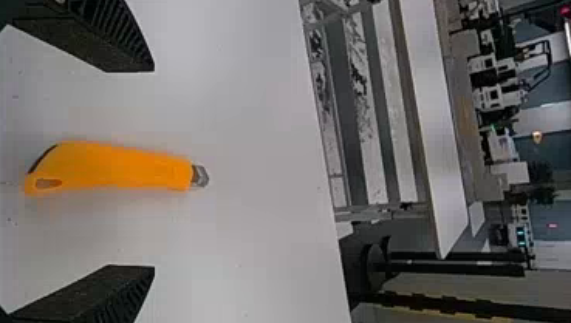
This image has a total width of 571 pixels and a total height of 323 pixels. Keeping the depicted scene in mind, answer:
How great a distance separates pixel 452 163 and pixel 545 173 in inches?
499.61

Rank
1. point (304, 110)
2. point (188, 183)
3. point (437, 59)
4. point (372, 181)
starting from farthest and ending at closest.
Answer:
point (372, 181), point (437, 59), point (304, 110), point (188, 183)

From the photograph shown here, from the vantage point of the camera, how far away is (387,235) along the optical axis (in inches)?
107.95

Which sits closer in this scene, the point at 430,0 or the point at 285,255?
the point at 285,255

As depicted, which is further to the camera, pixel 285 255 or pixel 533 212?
pixel 533 212

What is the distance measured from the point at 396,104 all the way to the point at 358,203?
1498 millimetres

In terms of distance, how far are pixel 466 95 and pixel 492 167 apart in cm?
312.5

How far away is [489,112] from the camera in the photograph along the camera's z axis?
338.71 inches

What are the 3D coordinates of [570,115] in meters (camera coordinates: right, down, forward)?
(9.107, -1.488, 10.928)

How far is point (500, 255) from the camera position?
2.28 meters

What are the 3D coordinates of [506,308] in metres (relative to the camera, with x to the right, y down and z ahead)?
(0.823, 0.548, 1.252)

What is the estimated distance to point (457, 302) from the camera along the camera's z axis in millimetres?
1348

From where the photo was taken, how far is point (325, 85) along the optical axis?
86.58 inches

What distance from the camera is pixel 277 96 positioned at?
1.487 feet

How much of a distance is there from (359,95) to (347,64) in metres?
0.27

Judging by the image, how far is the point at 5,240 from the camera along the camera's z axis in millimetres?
198

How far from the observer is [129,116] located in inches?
10.90

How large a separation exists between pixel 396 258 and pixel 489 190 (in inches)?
163.59

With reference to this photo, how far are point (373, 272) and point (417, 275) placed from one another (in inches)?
13.87

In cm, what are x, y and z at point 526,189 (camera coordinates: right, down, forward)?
(824.2, 95.5, 1158.8)

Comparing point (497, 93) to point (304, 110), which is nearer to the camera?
point (304, 110)

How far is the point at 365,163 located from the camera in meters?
2.58

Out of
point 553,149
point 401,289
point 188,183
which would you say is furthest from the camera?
point 553,149
